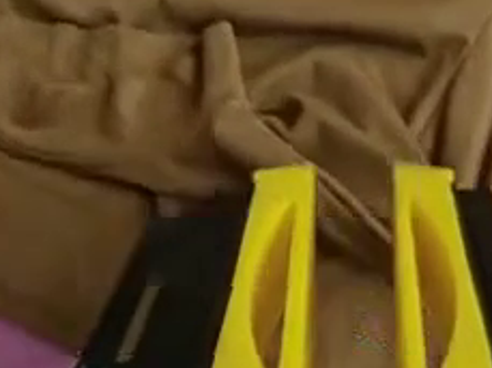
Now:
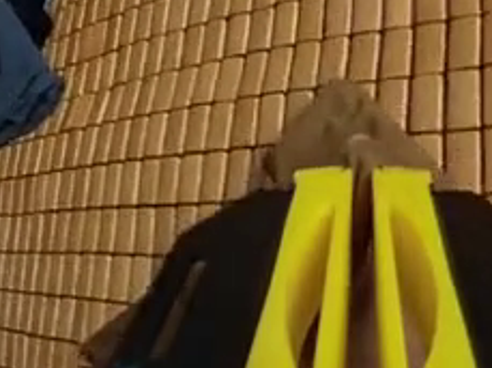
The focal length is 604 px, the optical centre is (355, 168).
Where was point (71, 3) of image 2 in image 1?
out of view
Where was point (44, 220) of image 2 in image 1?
out of view
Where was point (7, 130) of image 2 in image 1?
out of view
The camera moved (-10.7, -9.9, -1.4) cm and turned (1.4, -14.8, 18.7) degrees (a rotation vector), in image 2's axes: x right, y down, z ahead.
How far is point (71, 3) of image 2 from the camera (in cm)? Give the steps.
In image 1: out of view, so can't triangulate
Estimated depth ~ 69.8 cm
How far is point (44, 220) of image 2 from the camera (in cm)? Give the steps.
In image 1: out of view, so can't triangulate
Estimated depth ~ 61.3 cm
